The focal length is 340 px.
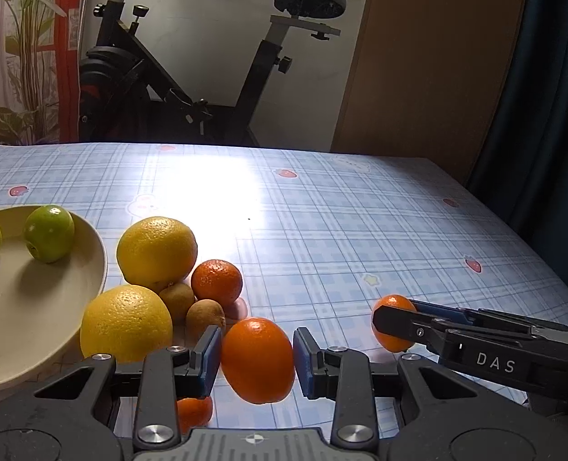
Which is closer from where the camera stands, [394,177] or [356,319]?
[356,319]

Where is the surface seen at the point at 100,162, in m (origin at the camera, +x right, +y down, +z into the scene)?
(-0.240, -0.094, 0.395)

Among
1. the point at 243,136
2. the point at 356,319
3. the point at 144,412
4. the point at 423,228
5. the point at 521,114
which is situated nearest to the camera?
the point at 144,412

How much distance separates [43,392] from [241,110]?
1.019m

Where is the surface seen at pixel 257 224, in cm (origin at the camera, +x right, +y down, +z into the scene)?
(-2.6, -0.6, 34.3)

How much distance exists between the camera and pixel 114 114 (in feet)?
3.436

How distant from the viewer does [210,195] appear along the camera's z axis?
37.2cm

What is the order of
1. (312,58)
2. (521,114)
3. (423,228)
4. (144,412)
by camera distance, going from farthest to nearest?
(312,58), (521,114), (423,228), (144,412)

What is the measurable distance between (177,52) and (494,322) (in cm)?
137.3

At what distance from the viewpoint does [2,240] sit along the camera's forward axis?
23.2 centimetres

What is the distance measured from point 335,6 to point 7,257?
2.983ft

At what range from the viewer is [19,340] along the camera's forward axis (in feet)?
0.555

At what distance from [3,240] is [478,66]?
0.787 m

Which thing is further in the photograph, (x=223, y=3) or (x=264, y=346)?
(x=223, y=3)

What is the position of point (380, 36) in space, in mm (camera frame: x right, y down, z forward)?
(190, -372, 552)

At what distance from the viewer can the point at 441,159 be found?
662 mm

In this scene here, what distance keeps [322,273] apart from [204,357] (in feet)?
0.666

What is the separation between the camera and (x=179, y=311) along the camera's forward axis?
21.4cm

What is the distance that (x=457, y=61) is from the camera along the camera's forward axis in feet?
1.780

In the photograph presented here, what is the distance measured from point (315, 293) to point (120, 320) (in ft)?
0.542

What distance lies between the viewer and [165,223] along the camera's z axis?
0.228m

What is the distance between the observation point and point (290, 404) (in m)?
0.190

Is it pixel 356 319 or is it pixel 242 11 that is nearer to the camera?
pixel 356 319
